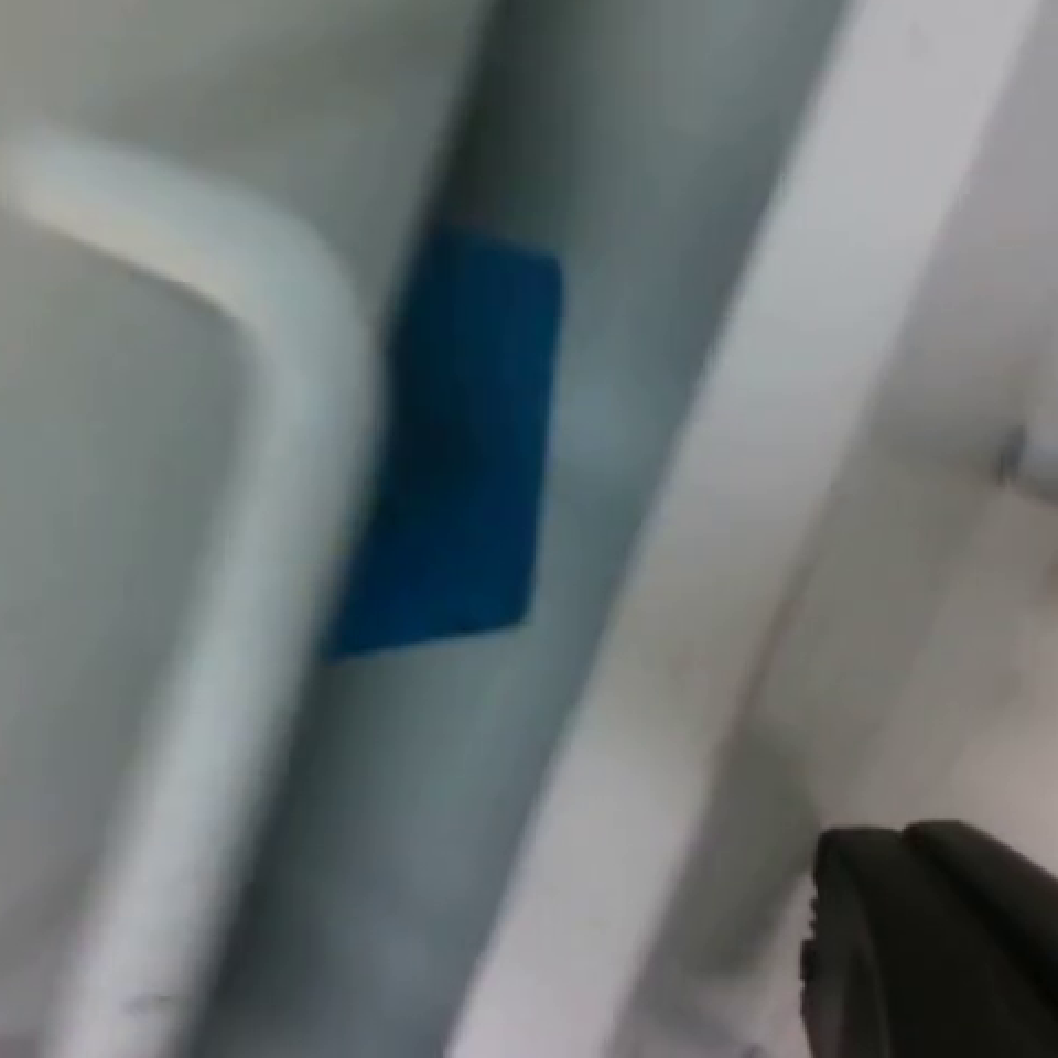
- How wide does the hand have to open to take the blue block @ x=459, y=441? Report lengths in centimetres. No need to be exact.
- About 2 centimetres.
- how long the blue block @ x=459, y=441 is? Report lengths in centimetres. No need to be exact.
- About 6 centimetres.
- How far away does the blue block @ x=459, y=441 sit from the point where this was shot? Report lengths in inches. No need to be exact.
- About 7 inches.
